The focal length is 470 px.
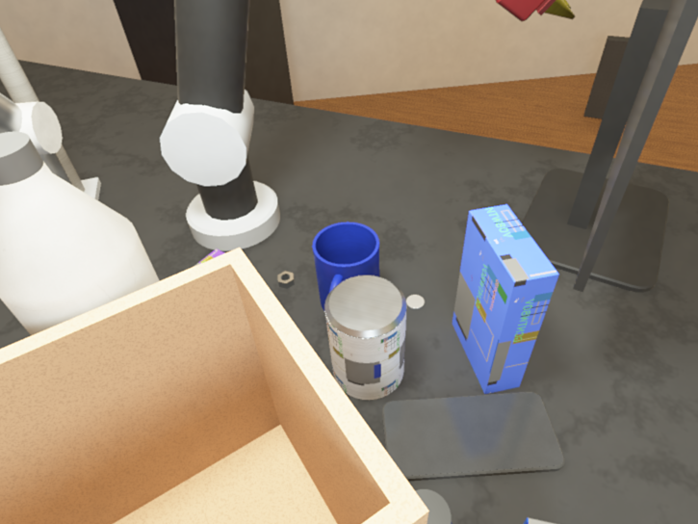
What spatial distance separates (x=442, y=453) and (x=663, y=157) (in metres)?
2.506

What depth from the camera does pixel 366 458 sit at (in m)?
0.214

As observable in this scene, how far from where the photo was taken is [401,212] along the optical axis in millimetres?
695

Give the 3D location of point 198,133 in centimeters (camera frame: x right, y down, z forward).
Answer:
(-17.1, -14.6, 53.9)

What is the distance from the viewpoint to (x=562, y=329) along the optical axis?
1.734 ft

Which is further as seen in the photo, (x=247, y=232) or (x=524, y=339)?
(x=247, y=232)

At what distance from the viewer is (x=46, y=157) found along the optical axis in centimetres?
61.4

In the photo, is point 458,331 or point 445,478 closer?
point 445,478

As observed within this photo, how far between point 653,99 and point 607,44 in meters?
2.598

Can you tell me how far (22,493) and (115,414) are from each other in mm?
80

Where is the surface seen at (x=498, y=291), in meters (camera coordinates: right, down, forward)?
(0.125, 0.025, 0.398)

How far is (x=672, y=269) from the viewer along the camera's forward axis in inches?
23.05

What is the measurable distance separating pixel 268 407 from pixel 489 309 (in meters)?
0.219

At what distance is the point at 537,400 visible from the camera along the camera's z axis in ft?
1.510

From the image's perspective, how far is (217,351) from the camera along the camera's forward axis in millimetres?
353

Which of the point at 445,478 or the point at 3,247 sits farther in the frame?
the point at 445,478

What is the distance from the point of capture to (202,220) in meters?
0.650

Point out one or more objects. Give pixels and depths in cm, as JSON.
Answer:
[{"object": "can", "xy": [367, 335], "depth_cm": 40.4}, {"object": "monitor", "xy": [639, 204], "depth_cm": 66.3}, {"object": "nut", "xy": [286, 282], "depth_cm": 59.0}, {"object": "box", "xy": [501, 297], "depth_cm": 39.4}]
